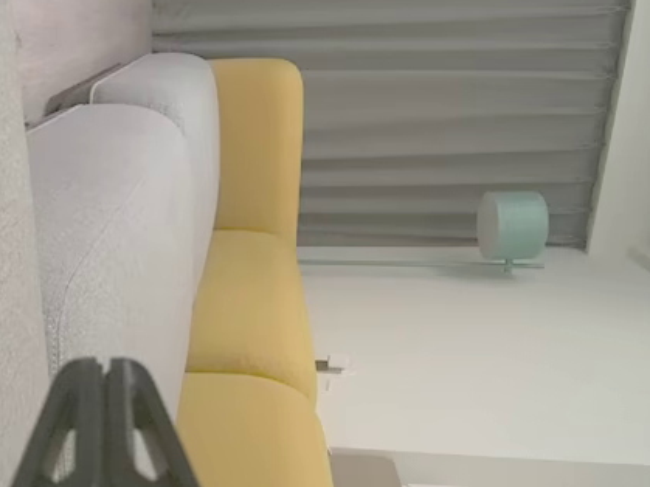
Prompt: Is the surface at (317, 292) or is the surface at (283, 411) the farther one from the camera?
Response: The surface at (317, 292) is farther.

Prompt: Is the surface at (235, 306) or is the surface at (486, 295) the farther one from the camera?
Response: The surface at (486, 295) is farther.

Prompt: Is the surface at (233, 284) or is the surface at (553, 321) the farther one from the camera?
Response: The surface at (553, 321) is farther.

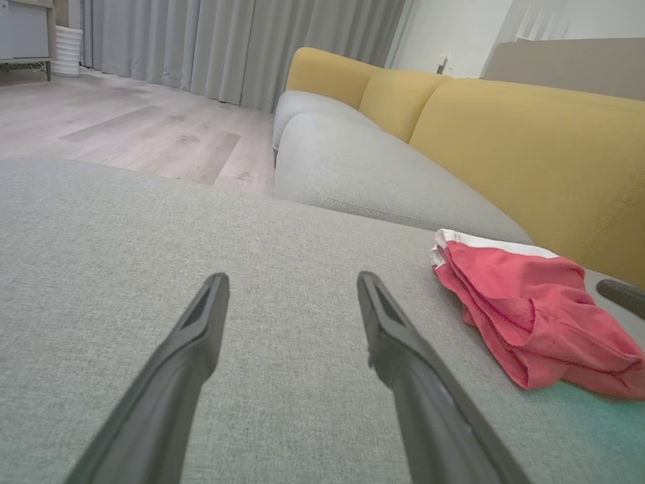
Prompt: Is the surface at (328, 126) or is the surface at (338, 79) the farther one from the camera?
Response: The surface at (338, 79) is farther.

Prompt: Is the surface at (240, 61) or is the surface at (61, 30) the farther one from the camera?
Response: The surface at (240, 61) is farther.

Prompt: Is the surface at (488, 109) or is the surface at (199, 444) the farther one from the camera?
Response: The surface at (488, 109) is farther.

